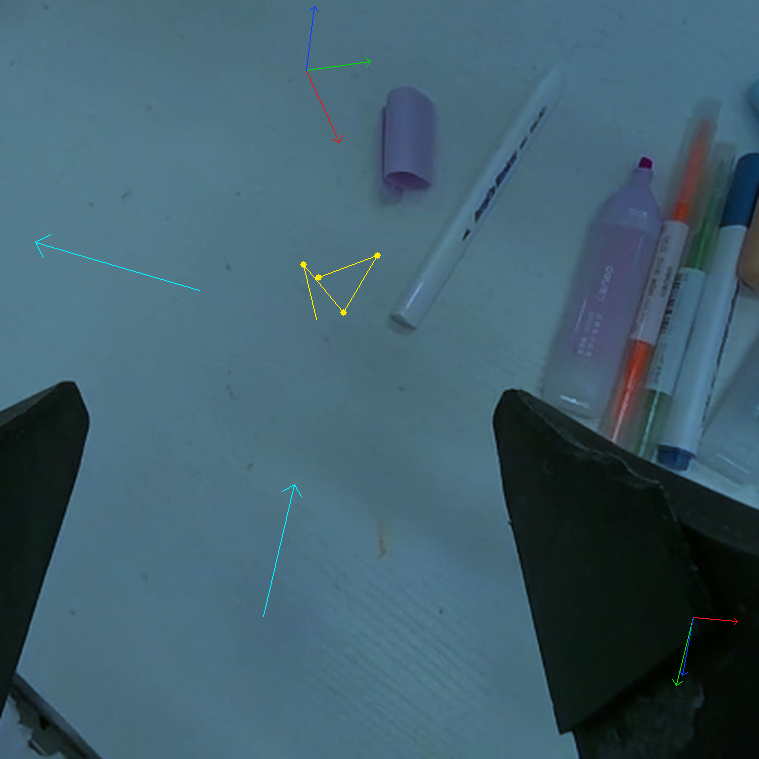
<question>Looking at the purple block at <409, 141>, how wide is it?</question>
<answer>0.9 inches.</answer>
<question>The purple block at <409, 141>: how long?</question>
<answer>1.7 inches.</answer>
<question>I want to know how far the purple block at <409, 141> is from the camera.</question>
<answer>11.7 inches.</answer>
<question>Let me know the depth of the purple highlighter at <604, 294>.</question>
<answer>10.7 inches.</answer>
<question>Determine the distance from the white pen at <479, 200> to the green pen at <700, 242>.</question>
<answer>3.3 inches.</answer>
